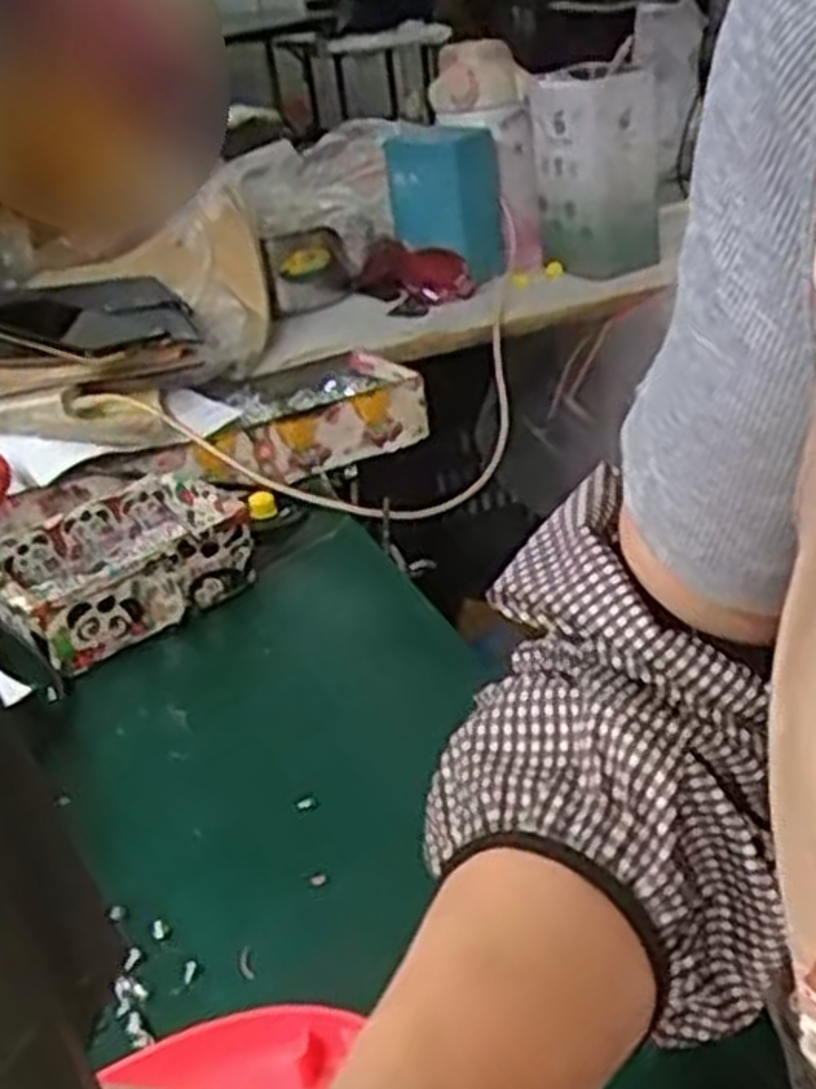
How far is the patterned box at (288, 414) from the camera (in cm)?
86.7
